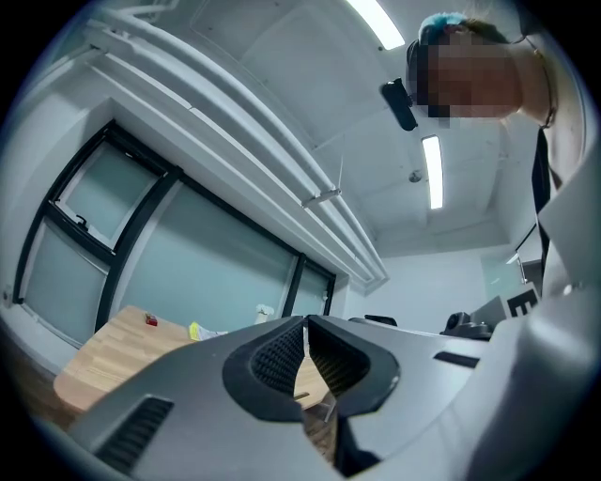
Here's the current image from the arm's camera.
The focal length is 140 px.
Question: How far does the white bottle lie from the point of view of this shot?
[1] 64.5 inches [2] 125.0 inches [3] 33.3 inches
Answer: 3

